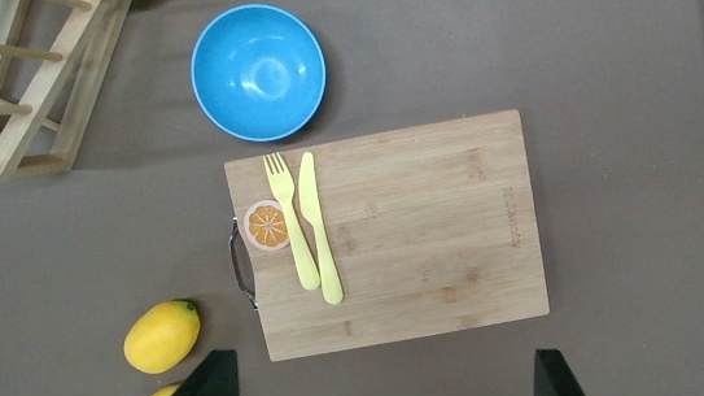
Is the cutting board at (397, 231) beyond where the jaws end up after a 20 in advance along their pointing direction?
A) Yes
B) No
B
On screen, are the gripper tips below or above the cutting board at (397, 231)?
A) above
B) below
B
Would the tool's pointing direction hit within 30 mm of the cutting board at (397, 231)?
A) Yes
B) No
B
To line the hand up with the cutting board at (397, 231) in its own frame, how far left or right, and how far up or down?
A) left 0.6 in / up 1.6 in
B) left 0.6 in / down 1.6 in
B
